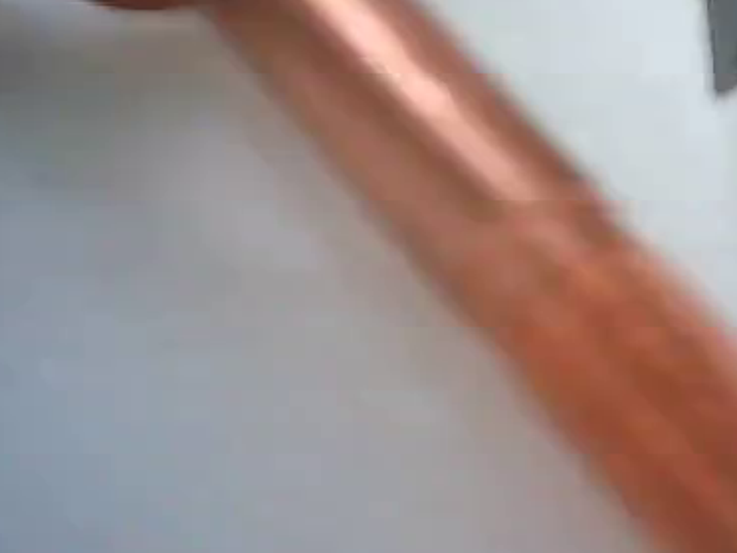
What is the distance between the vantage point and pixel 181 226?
0.141 m

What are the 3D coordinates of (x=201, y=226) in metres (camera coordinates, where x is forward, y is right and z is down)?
(0.140, -0.026, -0.008)

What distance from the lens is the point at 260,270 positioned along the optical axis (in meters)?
0.143

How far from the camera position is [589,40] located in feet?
0.355

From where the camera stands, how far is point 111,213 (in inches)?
5.62

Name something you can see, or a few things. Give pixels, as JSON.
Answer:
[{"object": "bolt", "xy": [559, 304]}]

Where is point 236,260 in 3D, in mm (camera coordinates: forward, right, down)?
(143, -21, -3)

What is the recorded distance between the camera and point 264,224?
0.137 meters

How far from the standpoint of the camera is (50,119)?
0.437ft

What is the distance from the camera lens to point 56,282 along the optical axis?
0.153 metres

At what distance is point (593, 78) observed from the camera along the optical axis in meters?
0.111

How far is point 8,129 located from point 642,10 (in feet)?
0.303
